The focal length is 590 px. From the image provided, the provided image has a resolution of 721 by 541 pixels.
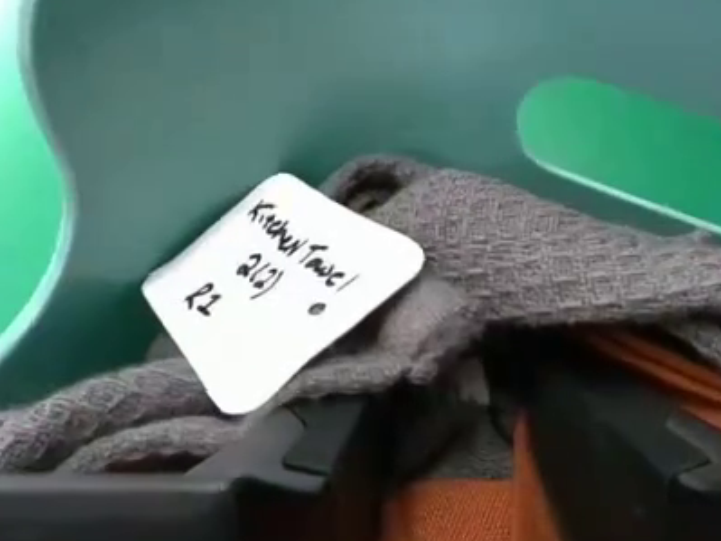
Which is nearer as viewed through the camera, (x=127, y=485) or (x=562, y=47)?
(x=127, y=485)

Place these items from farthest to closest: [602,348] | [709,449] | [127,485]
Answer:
[602,348]
[709,449]
[127,485]

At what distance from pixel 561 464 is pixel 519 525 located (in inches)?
0.45

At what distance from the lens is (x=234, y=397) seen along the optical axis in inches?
3.15

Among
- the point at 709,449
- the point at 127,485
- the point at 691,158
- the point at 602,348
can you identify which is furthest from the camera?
the point at 691,158

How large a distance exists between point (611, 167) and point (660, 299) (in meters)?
0.096

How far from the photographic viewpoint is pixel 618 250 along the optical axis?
81 millimetres

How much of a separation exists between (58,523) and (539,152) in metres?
0.153

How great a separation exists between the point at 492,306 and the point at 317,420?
3.0 cm

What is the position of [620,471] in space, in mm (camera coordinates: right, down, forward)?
(30, 23, 66)

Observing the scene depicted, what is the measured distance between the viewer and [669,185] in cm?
15.7

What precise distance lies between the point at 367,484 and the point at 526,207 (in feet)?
0.153

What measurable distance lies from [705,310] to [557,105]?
11.0 cm

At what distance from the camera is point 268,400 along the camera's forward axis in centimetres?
7.8

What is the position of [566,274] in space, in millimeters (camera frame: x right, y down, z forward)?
(29, 0, 81)

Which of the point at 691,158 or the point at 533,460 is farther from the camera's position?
the point at 691,158

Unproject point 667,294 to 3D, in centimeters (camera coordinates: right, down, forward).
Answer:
(4.1, 0.3, 7.6)

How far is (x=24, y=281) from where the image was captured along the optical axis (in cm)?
15.3

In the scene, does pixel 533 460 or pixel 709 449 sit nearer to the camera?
pixel 709 449

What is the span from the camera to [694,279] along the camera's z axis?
7.6 cm

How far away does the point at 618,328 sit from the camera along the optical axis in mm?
83

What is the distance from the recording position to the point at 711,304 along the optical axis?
0.076 m

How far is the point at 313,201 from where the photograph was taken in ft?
0.314
